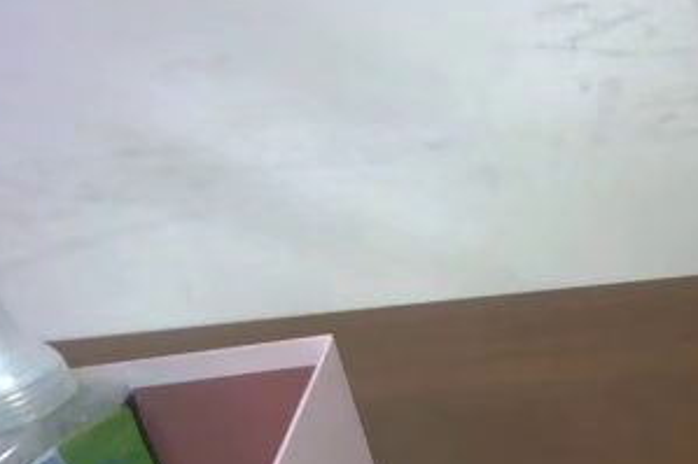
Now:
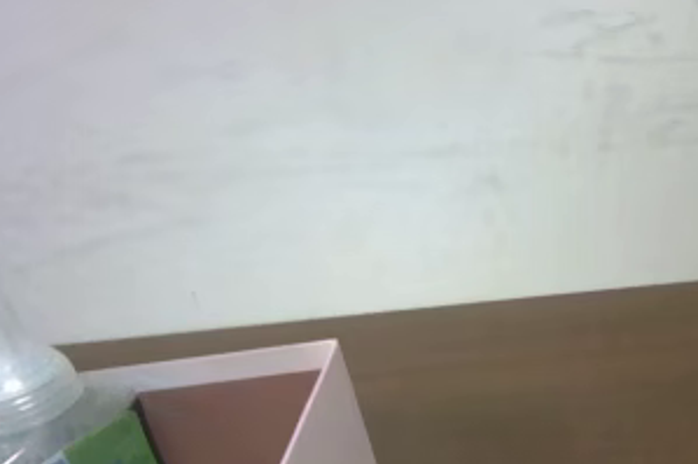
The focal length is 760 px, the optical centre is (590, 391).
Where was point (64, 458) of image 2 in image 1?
[57, 454]
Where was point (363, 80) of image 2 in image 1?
[357, 74]
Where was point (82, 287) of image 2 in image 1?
[76, 283]
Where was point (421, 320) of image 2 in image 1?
[417, 316]
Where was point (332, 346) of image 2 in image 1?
[327, 341]
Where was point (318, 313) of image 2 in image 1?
[315, 308]
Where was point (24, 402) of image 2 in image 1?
[16, 398]
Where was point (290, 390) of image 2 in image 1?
[285, 386]
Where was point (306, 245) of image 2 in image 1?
[302, 241]
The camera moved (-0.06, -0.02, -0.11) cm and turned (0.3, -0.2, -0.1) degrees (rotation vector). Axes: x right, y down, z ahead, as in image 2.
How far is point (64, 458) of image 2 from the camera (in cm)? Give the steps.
In image 1: (57, 454)
Lens distortion: too large to triangulate
Estimated depth ≈ 30.2 cm
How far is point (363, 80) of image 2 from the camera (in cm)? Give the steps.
In image 1: (357, 74)
Lens distortion: small
With the camera's turn undone = (357, 74) rotated by (-0.3, 0.2, 0.1) degrees = (361, 79)
Shift in x = 361 - 363 = -2 px, too small to triangulate
Estimated depth ≈ 55.1 cm
